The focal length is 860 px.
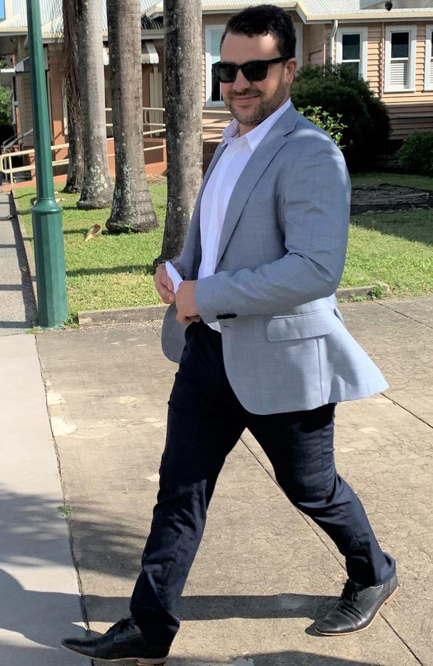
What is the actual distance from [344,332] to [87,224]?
39.4ft

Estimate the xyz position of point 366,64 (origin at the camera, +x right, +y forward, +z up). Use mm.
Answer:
(4396, 25203, 7866)

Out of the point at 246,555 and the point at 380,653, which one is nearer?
the point at 380,653

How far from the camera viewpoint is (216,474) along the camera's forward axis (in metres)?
2.86

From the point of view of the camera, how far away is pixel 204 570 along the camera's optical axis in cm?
359

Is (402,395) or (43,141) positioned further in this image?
(43,141)

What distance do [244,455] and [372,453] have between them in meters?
0.71

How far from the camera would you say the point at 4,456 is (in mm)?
4957

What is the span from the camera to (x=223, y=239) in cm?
266

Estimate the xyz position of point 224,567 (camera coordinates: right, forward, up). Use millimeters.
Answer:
(35, 3605, -983)

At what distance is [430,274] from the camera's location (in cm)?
951

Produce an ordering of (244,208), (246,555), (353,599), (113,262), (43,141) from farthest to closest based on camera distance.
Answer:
1. (113,262)
2. (43,141)
3. (246,555)
4. (353,599)
5. (244,208)

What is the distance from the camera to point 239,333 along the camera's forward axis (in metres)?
2.68

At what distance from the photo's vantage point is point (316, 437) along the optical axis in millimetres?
2752

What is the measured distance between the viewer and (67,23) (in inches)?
674

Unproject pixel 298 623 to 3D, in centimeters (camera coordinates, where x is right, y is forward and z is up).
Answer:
(30, 319, -108)

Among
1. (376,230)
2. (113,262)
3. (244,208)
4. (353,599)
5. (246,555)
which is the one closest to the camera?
(244,208)

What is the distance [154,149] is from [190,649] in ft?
71.3

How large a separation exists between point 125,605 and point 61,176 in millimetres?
22448

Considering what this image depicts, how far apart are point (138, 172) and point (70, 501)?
915cm

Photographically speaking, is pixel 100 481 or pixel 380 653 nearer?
pixel 380 653

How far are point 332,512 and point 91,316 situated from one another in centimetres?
536

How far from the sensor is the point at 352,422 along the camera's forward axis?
531 cm
